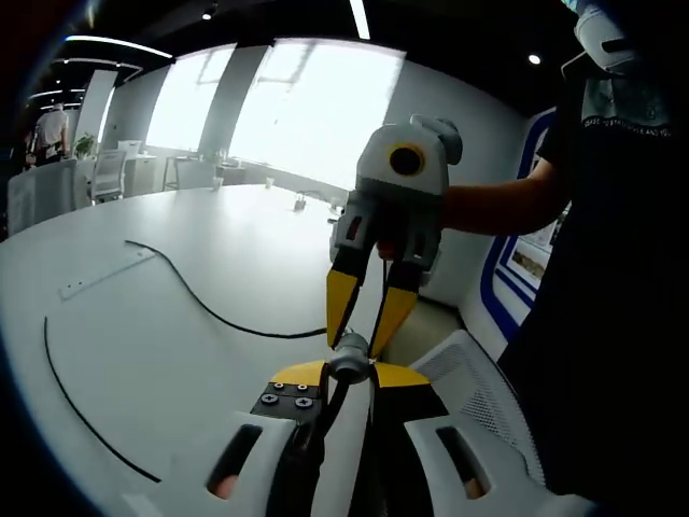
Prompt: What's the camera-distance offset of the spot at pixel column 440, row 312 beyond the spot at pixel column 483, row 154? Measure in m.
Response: 0.49 meters

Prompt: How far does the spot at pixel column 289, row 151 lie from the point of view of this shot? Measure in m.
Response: 2.52 meters

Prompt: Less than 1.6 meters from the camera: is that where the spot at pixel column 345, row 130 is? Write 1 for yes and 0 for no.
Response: 0

